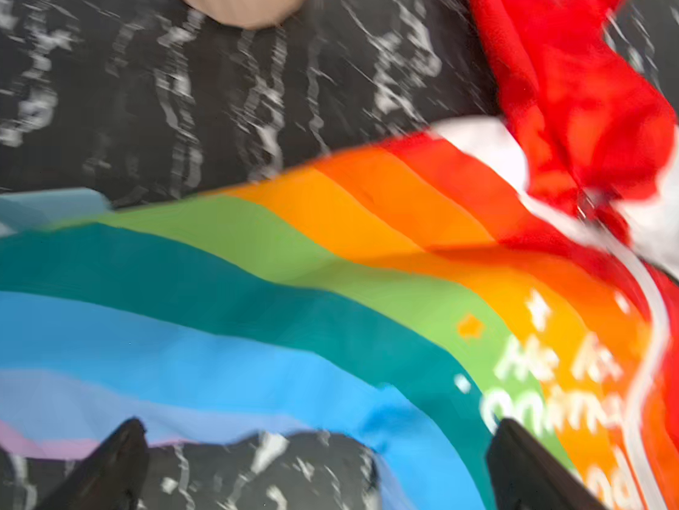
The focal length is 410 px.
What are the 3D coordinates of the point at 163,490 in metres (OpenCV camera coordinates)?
(-0.095, 0.116, 0.227)

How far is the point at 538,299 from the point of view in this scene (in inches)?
10.37

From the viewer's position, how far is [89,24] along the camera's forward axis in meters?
0.27

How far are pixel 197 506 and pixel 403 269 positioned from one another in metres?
0.17

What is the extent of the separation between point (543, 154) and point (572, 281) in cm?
9.0

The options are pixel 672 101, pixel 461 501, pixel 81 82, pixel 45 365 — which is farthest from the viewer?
pixel 672 101

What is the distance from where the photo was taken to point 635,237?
1.023 feet

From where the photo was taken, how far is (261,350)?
207mm

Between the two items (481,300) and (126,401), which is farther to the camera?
(481,300)

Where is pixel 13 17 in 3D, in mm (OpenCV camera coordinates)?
(-224, -152, 255)

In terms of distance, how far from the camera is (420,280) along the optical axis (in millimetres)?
246

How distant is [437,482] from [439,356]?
62mm

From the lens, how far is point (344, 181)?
0.26 metres

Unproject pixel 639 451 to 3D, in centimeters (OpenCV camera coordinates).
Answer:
(19.3, 11.7, 28.6)

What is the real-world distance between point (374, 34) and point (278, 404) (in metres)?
0.27

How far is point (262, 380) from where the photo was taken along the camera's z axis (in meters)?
0.21

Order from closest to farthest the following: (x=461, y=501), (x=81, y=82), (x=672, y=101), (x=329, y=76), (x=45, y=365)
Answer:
(x=45, y=365), (x=461, y=501), (x=81, y=82), (x=329, y=76), (x=672, y=101)

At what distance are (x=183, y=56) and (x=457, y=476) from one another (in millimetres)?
306

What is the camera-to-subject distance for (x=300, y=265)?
0.776ft

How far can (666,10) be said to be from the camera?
1.362ft

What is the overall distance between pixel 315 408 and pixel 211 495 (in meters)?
0.07

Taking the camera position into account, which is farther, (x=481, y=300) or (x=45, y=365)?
(x=481, y=300)
